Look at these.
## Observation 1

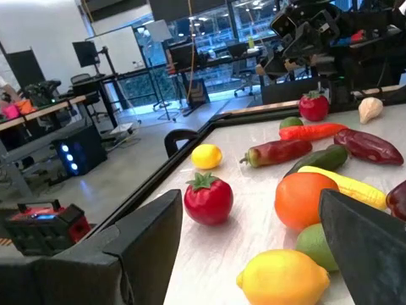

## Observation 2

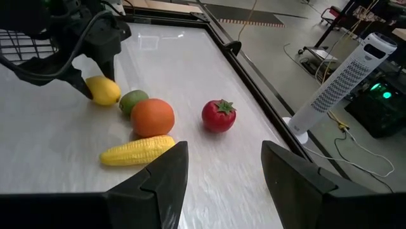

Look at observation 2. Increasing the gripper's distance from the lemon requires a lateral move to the right.
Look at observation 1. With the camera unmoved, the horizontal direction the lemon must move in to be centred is left.
